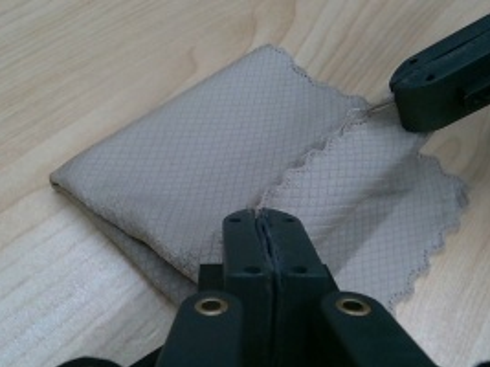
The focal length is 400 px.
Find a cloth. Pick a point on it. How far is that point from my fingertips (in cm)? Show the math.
Where the fingertips would meet: at (254, 243), depth ≈ 11.2 cm
Cloth: at (263, 142), depth ≈ 16.9 cm
Ahead = object depth - fingertip depth = 16.9 - 11.2 = 5.7 cm
Right of the fingertips ≈ 0.9 cm
Down from the fingertips ≈ -4.0 cm
Straight-line distance = √(ahead² + right² + down²) = √(5.7² + 0.9² + (-4.0)²) = 7.0 cm
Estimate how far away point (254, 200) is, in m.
0.144
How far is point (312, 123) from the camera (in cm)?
17.3
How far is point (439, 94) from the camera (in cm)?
13.4
